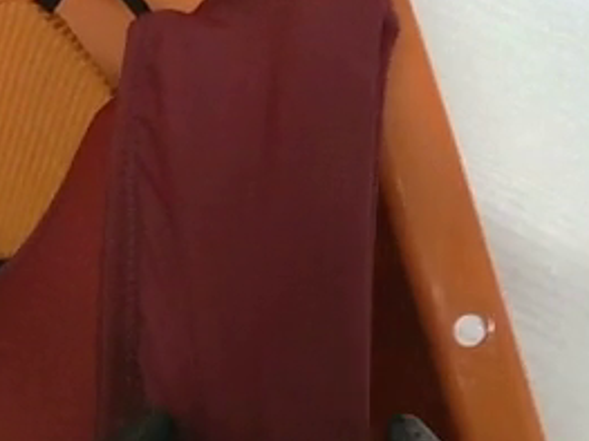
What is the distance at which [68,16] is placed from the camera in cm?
23.7

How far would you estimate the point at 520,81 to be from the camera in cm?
28.6

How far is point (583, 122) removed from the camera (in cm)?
28.4

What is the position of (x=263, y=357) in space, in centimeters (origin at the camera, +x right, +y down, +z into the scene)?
(-0.4, 2.0, 14.1)

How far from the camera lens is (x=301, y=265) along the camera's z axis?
14.5cm

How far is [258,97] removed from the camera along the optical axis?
0.161 metres

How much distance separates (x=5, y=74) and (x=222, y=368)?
11.3cm

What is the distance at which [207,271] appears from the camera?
0.149 m

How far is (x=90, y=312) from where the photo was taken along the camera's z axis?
211mm

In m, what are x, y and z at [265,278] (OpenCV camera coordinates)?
(-0.004, 0.009, 0.146)

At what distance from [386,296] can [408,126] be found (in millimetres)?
32

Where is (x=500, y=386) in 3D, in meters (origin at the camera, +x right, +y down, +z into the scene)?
(0.038, 0.031, 0.177)

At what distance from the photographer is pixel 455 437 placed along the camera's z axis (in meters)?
0.177

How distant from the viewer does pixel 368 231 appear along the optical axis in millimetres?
144
